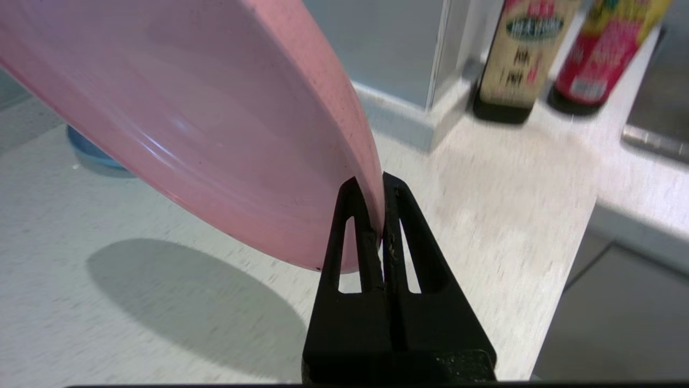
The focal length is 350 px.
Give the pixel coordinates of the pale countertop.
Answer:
[484,226]

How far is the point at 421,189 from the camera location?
391 millimetres

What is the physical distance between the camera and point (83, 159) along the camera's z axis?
44.5 cm

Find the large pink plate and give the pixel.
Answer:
(204, 124)

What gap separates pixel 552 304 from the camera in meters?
0.304

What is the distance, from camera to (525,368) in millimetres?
279

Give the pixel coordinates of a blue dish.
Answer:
[92, 153]

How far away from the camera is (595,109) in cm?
44.3
